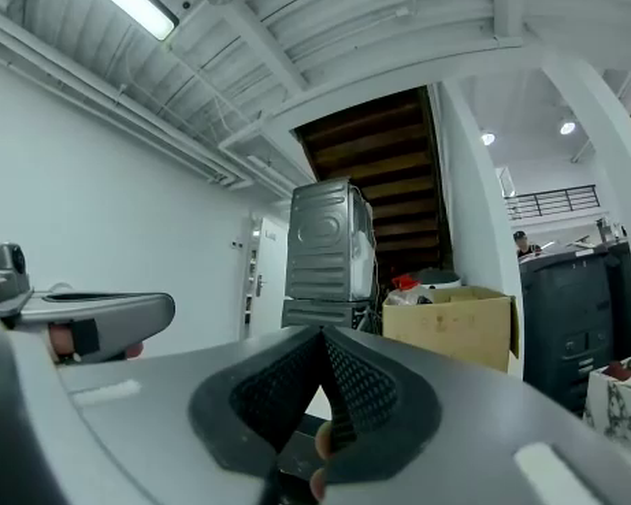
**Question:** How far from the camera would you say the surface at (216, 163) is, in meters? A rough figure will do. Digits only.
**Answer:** 2.05

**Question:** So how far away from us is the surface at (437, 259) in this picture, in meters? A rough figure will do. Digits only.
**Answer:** 2.43

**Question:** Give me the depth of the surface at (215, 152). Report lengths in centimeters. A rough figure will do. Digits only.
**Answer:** 209

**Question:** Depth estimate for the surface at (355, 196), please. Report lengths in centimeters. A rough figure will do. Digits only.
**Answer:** 137

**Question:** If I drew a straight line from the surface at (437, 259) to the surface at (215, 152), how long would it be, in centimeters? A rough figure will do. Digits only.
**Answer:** 302

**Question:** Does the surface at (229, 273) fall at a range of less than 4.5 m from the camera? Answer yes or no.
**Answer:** Yes.

